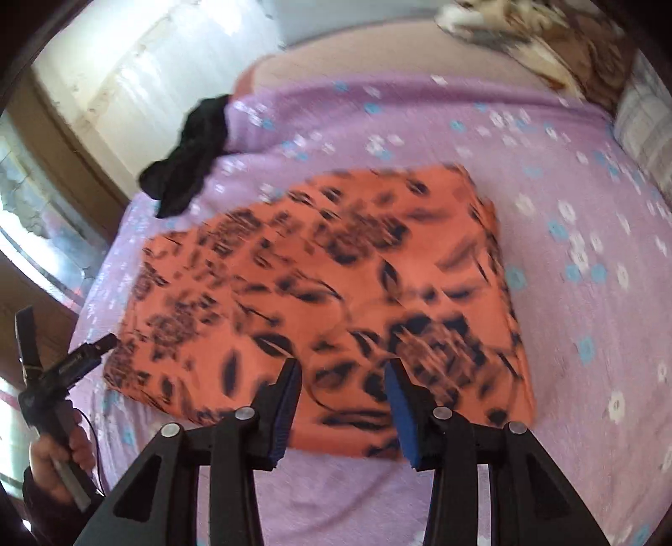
the crumpled black garment at pixel (x=189, y=156) distance to camera ... 18.1 inches
depth to point (x=373, y=282) ... 7.3 inches
the lilac flowered bedsheet at pixel (x=546, y=177) vs point (x=531, y=402) nearer ... Point (x=531, y=402)
sensor-to-point (x=336, y=430) distance ... 5.3 inches
